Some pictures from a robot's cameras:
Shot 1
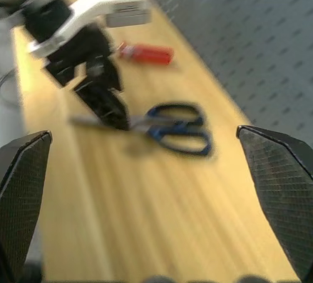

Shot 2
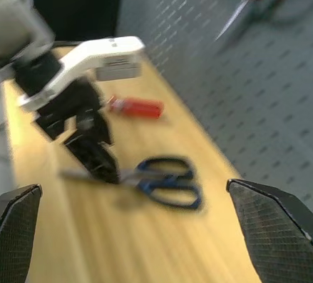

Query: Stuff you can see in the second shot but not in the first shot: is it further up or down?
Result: up
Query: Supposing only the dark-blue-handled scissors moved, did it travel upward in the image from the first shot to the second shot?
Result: no
